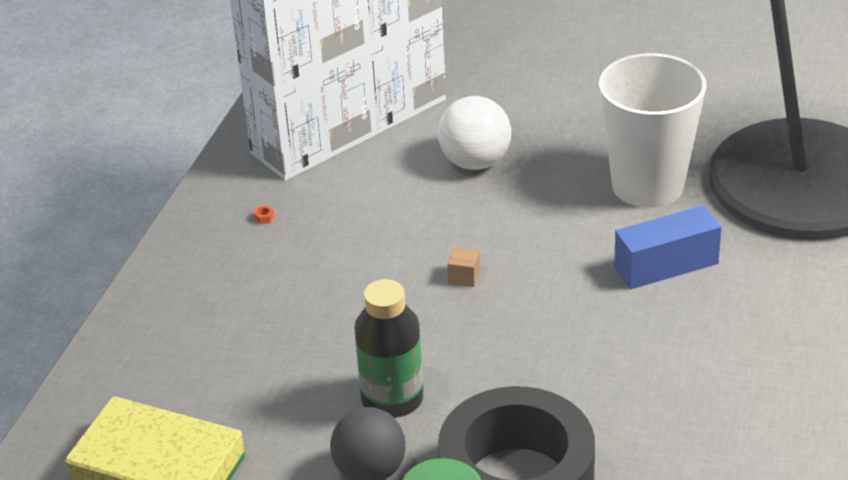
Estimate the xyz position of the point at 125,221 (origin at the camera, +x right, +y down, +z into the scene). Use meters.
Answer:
(-0.442, -0.027, 2.609)

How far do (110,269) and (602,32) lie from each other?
1.004 m

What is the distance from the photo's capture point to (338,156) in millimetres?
1644

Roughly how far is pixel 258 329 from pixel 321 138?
23.4 cm

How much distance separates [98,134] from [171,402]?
1445mm

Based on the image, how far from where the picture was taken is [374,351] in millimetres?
1335

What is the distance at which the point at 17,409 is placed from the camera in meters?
2.314

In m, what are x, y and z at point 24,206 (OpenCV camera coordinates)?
(-0.601, -0.050, 2.648)

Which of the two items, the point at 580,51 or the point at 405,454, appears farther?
the point at 580,51

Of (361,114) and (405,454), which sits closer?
(405,454)

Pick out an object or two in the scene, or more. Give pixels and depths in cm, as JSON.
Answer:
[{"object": "cup", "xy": [650, 137], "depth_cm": 150.3}, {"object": "ball", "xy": [367, 444], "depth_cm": 129.0}]

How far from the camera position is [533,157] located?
5.347ft

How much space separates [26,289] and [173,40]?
0.647 m

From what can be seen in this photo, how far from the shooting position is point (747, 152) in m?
1.591

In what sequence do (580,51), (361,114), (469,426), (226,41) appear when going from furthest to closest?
(226,41)
(580,51)
(361,114)
(469,426)

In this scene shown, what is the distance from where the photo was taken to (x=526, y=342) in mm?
1438

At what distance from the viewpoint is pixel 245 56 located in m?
1.571

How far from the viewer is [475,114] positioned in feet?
5.173
